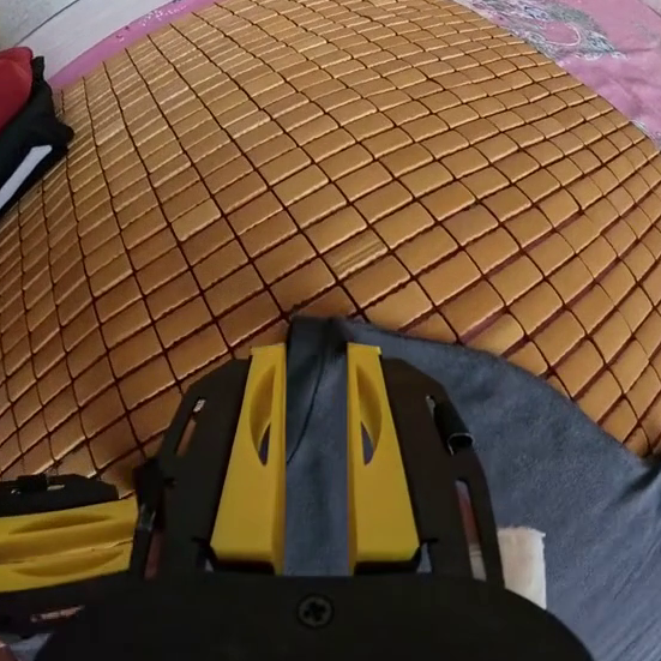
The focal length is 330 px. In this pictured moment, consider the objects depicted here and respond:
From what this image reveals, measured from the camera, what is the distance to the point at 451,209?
0.235 metres

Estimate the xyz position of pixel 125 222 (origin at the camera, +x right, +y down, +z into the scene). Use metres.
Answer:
(-0.181, -0.098, 0.257)

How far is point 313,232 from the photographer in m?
0.237

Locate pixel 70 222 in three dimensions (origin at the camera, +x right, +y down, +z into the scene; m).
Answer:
(-0.260, -0.112, 0.267)

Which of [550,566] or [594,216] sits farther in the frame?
[594,216]

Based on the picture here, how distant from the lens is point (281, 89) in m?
0.293

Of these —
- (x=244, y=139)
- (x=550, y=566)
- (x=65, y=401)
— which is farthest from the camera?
(x=244, y=139)

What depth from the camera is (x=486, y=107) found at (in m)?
0.271

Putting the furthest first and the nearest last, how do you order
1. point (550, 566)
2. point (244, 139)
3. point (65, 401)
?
point (244, 139) → point (65, 401) → point (550, 566)

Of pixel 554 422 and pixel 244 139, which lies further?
pixel 244 139

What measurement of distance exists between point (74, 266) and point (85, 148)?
180 millimetres

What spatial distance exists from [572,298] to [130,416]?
1.077ft

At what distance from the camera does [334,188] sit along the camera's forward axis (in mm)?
247

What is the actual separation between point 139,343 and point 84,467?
10.4 centimetres

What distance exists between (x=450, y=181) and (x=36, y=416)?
39.2 centimetres

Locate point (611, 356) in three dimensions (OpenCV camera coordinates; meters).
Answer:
(0.203, 0.016, 0.193)

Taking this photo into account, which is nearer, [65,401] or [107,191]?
[65,401]

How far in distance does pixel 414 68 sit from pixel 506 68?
118mm

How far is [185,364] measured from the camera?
0.703 ft

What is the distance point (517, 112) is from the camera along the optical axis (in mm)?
268

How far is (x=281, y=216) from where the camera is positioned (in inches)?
9.58

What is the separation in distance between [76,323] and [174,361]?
10.9 cm

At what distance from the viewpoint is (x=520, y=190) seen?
239mm
